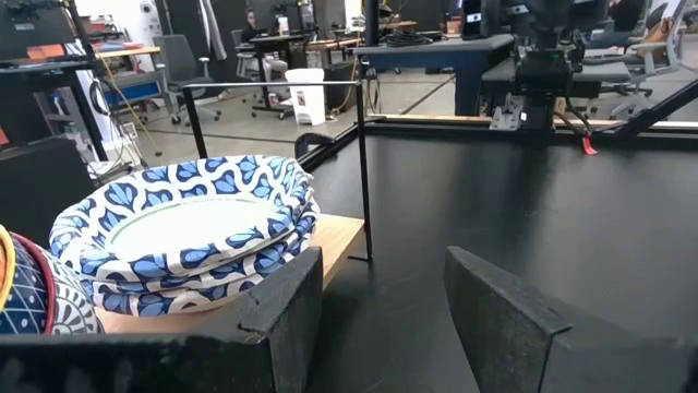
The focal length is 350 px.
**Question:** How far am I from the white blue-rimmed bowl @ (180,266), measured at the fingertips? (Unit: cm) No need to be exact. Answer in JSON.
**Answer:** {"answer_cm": 15}

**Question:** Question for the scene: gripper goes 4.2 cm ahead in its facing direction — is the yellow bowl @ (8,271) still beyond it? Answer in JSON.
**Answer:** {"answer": false}

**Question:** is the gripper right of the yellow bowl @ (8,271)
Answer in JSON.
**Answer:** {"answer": true}

